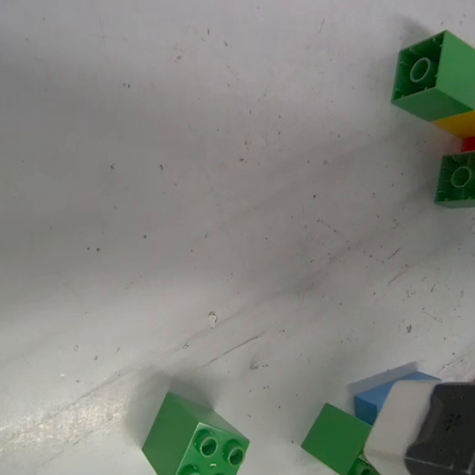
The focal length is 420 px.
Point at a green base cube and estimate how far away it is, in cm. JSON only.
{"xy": [196, 448], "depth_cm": 18.6}
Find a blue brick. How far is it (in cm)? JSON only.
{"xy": [369, 394], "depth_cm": 28.3}
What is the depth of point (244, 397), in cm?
24.3
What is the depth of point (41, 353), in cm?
18.9
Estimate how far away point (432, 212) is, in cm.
29.8
